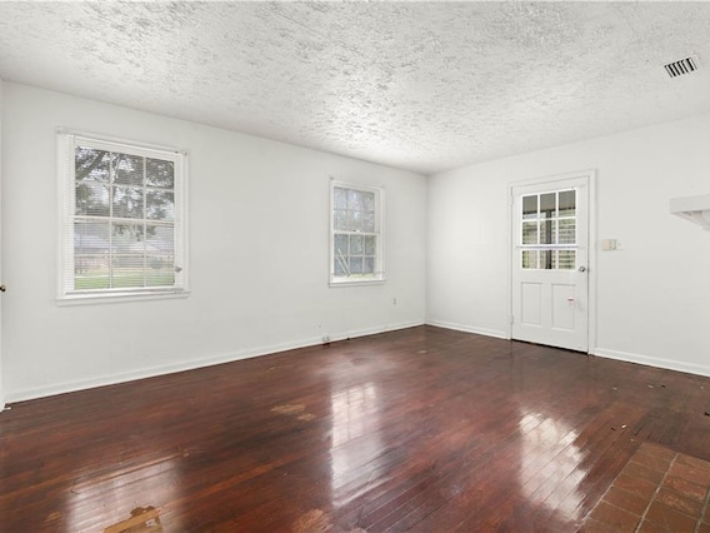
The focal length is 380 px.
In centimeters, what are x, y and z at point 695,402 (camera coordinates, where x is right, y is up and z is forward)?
(281, -112, 308)

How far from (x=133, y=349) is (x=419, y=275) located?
171 inches

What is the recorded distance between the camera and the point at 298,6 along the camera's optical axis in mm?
2212

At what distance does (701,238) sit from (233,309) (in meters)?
5.01

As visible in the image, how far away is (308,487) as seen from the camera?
198cm

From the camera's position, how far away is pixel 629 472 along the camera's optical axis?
2096mm

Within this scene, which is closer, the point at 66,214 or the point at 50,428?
the point at 50,428

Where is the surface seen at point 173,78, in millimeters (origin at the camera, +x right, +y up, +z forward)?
(-1463, 1516, 3095)

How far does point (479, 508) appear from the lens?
1.80 meters

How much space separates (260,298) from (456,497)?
328 centimetres

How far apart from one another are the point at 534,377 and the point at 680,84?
2.86 m

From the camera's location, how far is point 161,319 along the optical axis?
392 centimetres

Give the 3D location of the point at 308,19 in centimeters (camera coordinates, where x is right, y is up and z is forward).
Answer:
(-28, 150, 232)

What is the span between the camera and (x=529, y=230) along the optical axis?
17.2ft

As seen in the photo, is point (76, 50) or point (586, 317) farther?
point (586, 317)

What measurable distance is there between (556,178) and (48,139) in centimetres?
548

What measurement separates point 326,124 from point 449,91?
1.39m

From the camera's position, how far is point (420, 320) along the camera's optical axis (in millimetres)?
6560

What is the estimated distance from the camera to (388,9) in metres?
2.21

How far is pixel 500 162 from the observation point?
18.0 ft

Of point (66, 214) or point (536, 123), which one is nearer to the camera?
point (66, 214)

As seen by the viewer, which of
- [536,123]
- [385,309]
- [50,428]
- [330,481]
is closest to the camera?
[330,481]

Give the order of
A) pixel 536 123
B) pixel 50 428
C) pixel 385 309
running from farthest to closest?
pixel 385 309 > pixel 536 123 > pixel 50 428
